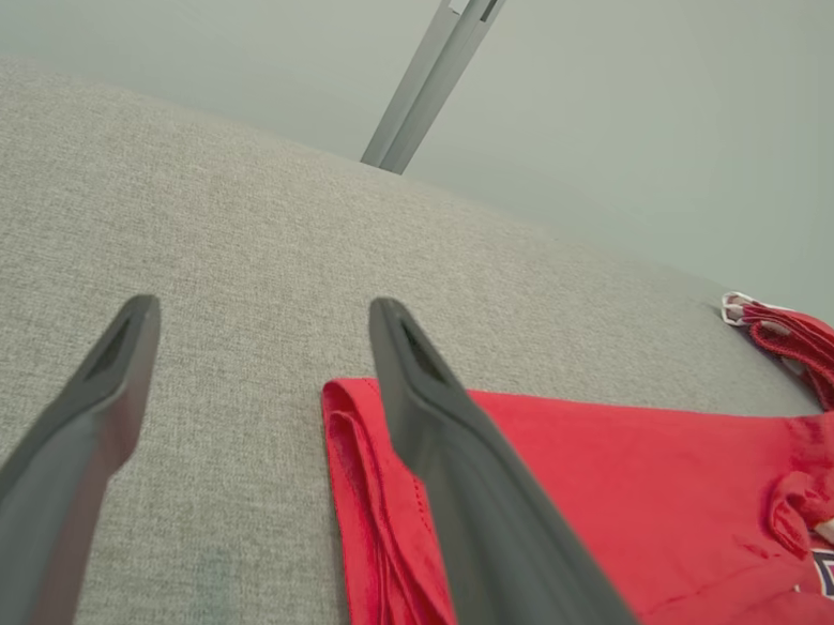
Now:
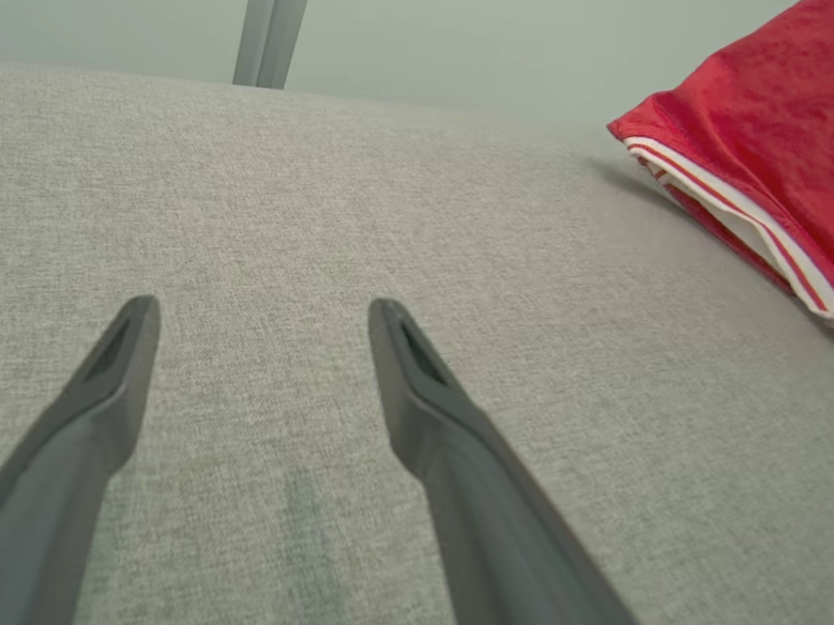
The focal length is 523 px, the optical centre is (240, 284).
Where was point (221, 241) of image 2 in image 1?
[378, 281]
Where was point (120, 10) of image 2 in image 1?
[284, 85]
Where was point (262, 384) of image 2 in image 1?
hidden
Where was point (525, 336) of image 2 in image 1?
[587, 402]
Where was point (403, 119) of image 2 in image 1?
[513, 225]
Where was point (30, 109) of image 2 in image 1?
[248, 160]
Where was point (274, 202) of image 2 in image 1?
[415, 264]
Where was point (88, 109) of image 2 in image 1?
[285, 168]
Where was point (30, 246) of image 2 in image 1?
[260, 253]
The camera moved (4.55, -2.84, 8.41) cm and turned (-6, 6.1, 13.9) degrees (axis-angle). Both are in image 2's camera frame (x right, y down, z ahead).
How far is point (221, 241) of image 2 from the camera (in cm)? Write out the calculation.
Same point in image 1: (378, 281)
Lens distortion: small
Without the rotation = (378, 281) rotated by (6, -6.1, -13.9) degrees = (310, 201)
Shift in x = 310 − 221 = 89 px
Pixels from centre = 310 − 240 = 70 px
Depth = (focal length × move right − pixels from centre × move ahead) / shift = (523 × 4.55 − 70 × 8.41) / 89 = (2379.65 − 588.7) / 89 = 1790.95 / 89 = 20.1 cm
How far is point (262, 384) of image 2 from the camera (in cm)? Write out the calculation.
Same point in image 1: hidden, so can't triangulate
Depth ≈ 15.3 cm
